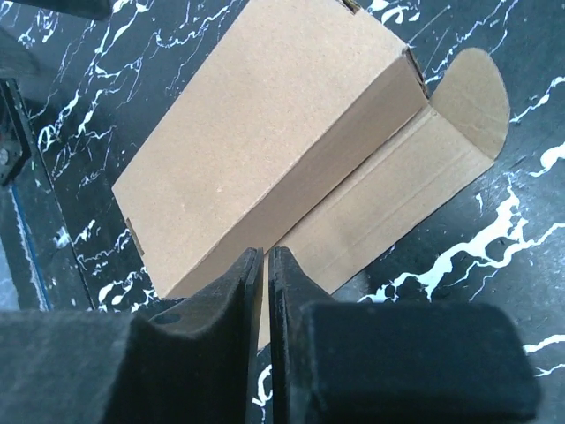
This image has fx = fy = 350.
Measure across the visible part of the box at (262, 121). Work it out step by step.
Real size: about 17.9 cm
Edges: (134, 239), (374, 19)
Size in the image = sqrt((374 - 134)^2 + (239 - 19)^2) = 326 px
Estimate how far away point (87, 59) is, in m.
0.35
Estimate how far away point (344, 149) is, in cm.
17.4
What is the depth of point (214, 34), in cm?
26.6
